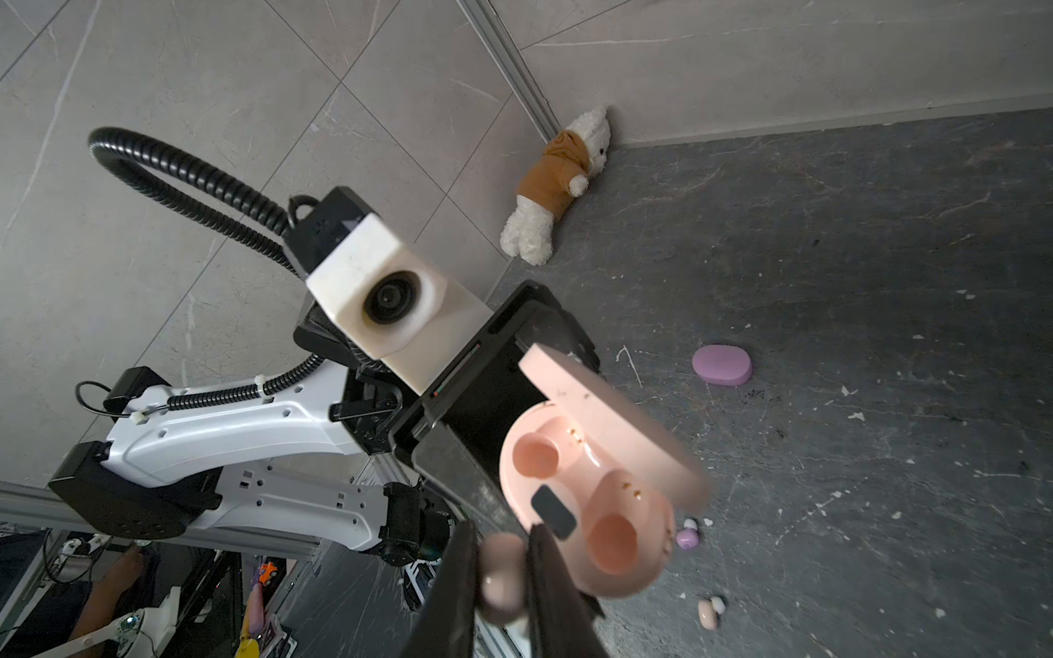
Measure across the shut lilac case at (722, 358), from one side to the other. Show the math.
True size ≈ 4.5 cm
Opposite edges: (721, 385), (724, 344)
Apparent size = √((724 − 721)² + (385 − 344)²) = 41 px
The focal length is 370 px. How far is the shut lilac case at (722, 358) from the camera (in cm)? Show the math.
Depth = focal length × true size ÷ apparent size = 370 × 4.5 ÷ 41 = 40.6 cm
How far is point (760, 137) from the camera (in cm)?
55.9
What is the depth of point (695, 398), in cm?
44.4
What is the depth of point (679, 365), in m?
0.475
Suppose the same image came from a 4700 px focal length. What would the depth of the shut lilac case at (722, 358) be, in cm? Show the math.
Depth = focal length × true size ÷ apparent size = 4700 × 4.5 ÷ 41 = 515.9 cm
